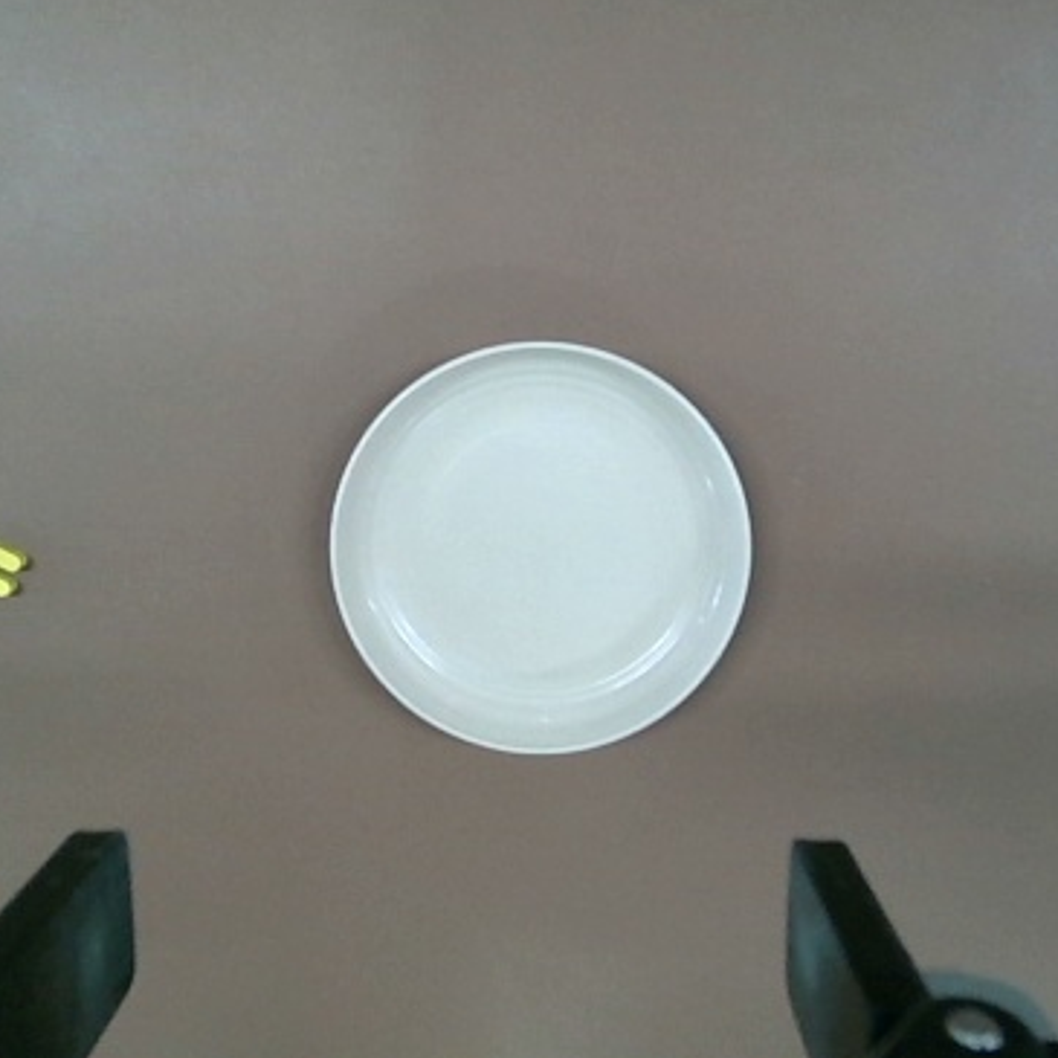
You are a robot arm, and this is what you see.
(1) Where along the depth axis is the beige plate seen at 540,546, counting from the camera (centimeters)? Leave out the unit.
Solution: 54.7
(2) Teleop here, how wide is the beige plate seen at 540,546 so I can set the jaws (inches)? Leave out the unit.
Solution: 7.8
